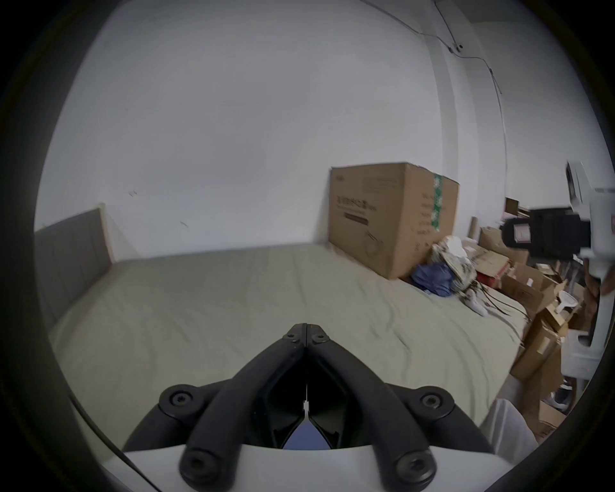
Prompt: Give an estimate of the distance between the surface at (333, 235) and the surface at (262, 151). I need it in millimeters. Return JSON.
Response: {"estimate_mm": 696}

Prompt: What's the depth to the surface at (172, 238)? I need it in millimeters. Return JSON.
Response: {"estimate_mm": 888}

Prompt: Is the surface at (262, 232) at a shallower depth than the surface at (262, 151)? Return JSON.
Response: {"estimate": false}

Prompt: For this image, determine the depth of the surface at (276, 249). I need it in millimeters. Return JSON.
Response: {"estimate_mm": 1054}

